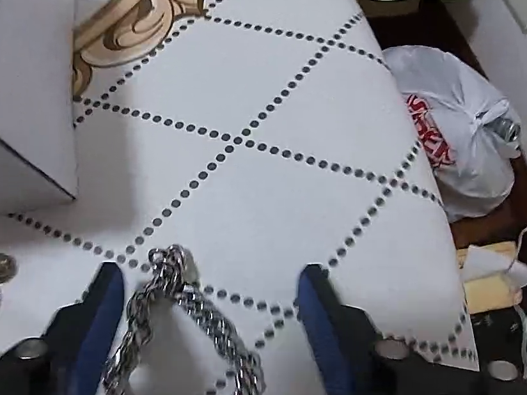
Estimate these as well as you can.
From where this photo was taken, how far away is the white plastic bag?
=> 44.2 centimetres.
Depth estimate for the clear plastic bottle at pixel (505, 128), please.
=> 42.7 centimetres.
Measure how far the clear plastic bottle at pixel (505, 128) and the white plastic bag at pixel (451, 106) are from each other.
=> 9.3 centimetres.
